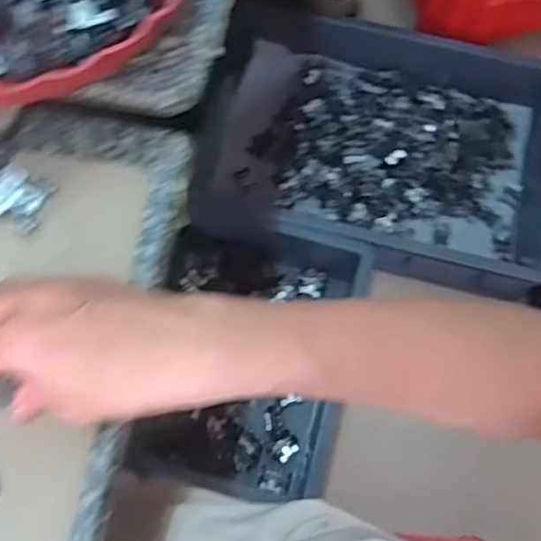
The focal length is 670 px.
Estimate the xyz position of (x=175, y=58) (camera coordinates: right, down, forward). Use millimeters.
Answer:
(-59, -131, 416)

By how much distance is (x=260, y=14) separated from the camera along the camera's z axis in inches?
48.31

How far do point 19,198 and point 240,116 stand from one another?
881 millimetres

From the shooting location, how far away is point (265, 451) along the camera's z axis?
3.362ft

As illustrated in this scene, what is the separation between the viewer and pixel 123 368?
0.288m

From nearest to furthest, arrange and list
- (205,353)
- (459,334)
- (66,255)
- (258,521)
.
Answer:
(205,353) < (459,334) < (66,255) < (258,521)

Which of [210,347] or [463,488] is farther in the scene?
[463,488]

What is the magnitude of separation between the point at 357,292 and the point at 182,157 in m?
0.672

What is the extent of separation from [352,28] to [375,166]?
10.57 inches

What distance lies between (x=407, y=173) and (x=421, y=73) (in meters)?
0.209

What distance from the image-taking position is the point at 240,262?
3.745 feet

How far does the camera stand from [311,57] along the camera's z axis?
1.246m

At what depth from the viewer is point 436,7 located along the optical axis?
1203 millimetres

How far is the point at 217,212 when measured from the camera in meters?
1.161

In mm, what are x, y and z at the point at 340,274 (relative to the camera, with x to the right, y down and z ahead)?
(116, 7, 1116)

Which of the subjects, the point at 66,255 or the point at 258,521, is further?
the point at 258,521

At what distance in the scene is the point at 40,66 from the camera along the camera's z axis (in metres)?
0.358

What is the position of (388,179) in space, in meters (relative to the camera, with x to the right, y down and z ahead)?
(0.201, -0.155, 1.154)

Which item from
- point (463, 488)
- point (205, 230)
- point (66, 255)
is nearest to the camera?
point (66, 255)

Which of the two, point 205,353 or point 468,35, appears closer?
point 205,353

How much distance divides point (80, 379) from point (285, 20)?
107.1 cm

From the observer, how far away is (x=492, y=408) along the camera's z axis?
32.9 cm

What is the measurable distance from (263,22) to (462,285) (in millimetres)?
593
